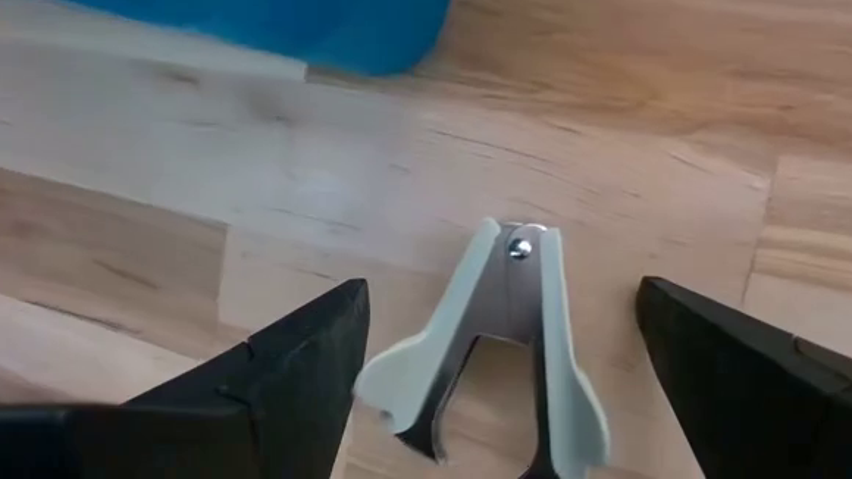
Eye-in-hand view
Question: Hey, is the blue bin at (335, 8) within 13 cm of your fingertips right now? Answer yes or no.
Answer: yes

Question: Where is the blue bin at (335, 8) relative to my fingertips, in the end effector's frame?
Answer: 4.7 cm left; 6.3 cm up; 4.3 cm forward

